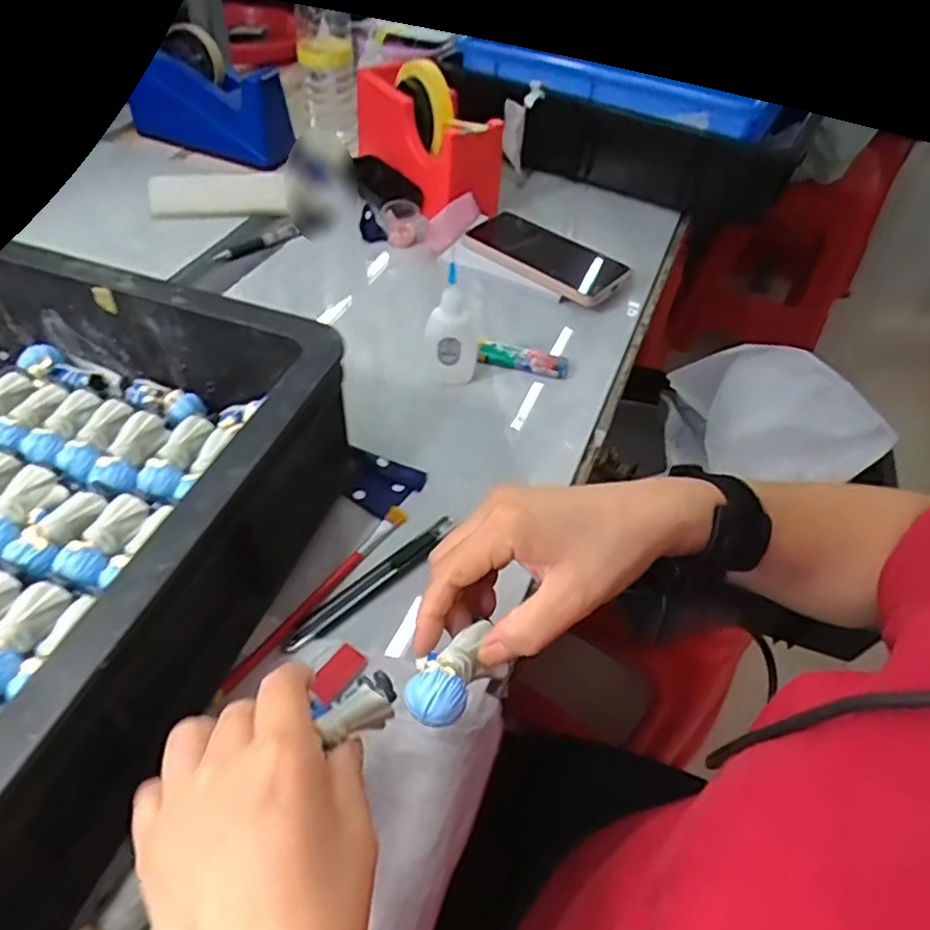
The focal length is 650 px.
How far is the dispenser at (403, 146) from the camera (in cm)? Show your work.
Opposite edges: (429, 61), (429, 218)
Actual span across the line of sight: about 15.1 cm
Span in the image = 218 - 61 = 157 px
Depth = focal length * actual span / span in the image = 650 * 15.1 / 157 = 62.5 cm
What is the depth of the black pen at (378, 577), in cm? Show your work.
Opposite edges: (284, 649), (452, 522)
Actual span across the line of sight: about 12.6 cm
Span in the image = sqrt((452 - 284)^2 + (649 - 522)^2) = 211 px
Depth = focal length * actual span / span in the image = 650 * 12.6 / 211 = 38.8 cm
